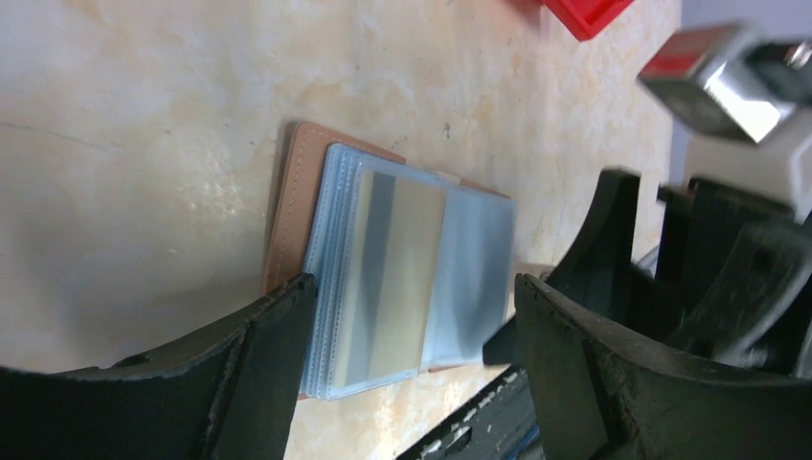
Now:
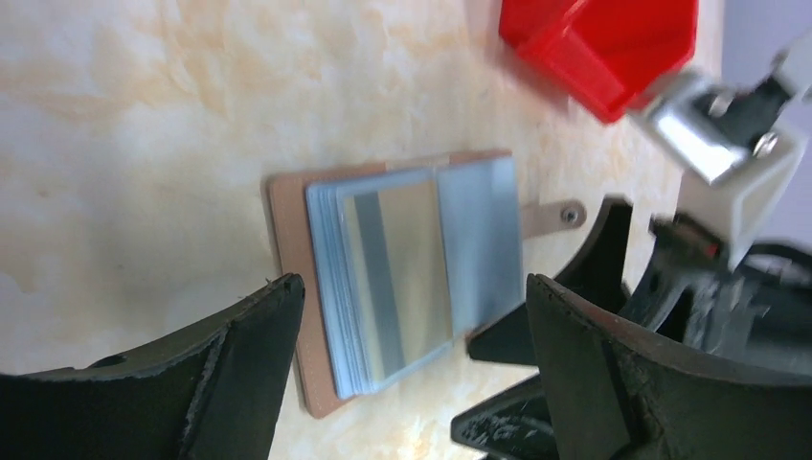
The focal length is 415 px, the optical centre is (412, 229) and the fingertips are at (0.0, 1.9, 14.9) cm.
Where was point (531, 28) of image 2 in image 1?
out of view
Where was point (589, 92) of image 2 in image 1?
[569, 2]
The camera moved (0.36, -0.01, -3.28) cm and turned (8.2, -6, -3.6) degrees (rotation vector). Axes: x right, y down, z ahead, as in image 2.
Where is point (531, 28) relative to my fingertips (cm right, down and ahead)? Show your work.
Same point in image 1: out of view, so can't triangulate
Depth ≈ 23.5 cm
Right of the camera = (x - centre x) * depth / focal length = (531 - 412) * 23.5 / 415 = 6.7 cm
Down from the camera = (y - centre y) * depth / focal length = (28 - 229) * 23.5 / 415 = -11.4 cm
From the fingertips = (right, down, depth) - fingertips = (6.7, -11.4, 23.5) - (0.0, 1.9, 14.9) = (6.7, -13.3, 8.6) cm
Between the fingers? no
